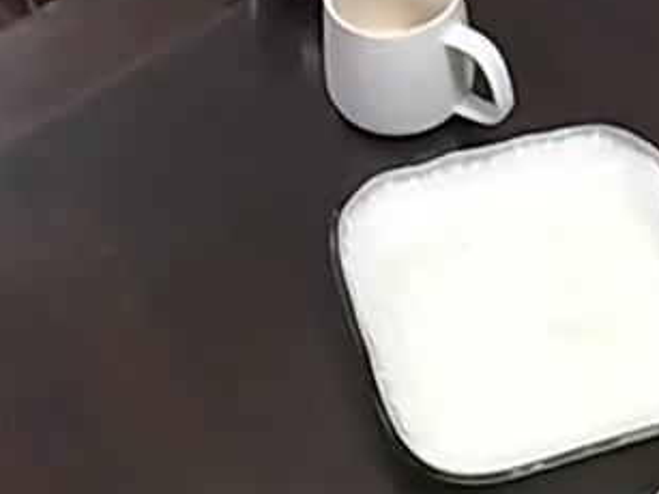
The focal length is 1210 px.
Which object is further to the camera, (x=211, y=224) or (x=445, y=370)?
(x=211, y=224)

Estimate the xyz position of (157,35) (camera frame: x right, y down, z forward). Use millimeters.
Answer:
(-119, -147, 842)

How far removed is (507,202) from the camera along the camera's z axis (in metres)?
0.69

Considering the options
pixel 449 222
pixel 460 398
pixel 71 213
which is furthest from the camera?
pixel 71 213

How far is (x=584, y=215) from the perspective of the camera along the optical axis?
680 millimetres

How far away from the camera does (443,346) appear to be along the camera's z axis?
64.6 cm

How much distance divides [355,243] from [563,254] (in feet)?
0.38

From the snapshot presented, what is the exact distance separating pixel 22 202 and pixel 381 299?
0.26 meters

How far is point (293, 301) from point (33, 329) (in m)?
0.15

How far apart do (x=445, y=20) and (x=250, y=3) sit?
0.21 meters

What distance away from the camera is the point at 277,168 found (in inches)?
30.09

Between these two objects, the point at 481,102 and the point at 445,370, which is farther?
the point at 481,102

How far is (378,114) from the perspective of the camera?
29.64 inches

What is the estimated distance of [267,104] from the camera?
797mm

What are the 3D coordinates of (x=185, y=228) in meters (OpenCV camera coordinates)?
(-0.088, -0.011, 0.747)

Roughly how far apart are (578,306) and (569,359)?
0.109ft

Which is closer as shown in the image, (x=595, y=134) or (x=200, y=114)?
(x=595, y=134)

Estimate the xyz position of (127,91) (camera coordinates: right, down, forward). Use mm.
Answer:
(-136, -105, 820)

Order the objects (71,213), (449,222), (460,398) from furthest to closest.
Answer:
(71,213)
(449,222)
(460,398)

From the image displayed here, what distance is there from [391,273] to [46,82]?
30.2 cm

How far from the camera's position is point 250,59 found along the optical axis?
2.715ft

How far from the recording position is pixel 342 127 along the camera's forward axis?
784 mm

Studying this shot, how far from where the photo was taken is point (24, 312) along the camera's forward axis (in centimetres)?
72.8
